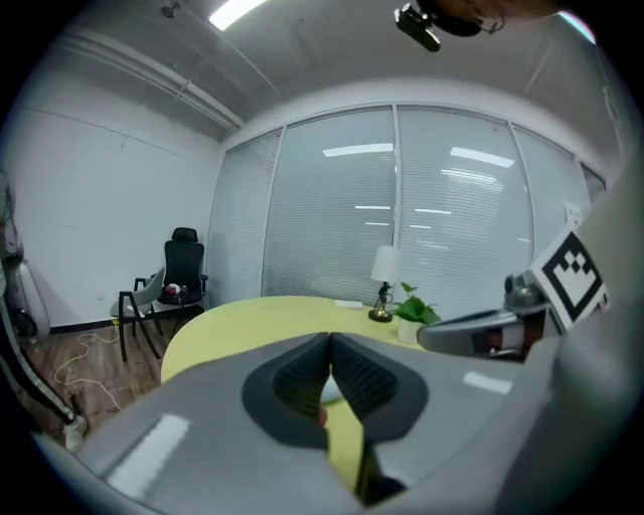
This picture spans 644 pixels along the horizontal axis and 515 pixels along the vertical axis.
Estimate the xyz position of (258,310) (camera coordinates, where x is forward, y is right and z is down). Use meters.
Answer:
(0.690, -0.331, 0.264)

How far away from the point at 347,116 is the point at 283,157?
2.371 ft

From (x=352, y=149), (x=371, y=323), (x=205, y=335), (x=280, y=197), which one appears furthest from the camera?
(x=280, y=197)

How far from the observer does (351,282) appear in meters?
1.038

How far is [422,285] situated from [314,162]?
126.4 cm

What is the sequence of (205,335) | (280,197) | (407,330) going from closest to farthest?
(205,335) → (407,330) → (280,197)

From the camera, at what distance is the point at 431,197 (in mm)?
858

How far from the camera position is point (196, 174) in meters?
1.573

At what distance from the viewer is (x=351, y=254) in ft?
3.425

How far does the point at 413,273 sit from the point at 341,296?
1.673 feet

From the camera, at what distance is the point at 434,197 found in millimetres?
851

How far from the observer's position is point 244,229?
1.452 m

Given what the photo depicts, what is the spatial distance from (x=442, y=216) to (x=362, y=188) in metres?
0.579

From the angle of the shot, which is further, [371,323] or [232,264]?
[232,264]

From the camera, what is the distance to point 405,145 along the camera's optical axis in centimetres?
91.1

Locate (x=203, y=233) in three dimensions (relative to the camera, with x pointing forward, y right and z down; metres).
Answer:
(1.758, -1.675, -0.319)

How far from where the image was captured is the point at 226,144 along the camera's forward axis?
5.663 feet

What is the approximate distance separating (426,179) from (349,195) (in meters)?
0.556

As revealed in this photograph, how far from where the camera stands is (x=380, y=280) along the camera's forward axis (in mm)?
700

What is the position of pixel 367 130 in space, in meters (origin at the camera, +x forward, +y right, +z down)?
(1.013, 0.350, -1.047)

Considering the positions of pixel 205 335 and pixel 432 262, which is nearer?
pixel 205 335

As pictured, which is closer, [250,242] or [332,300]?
[332,300]

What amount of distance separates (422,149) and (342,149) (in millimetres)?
618
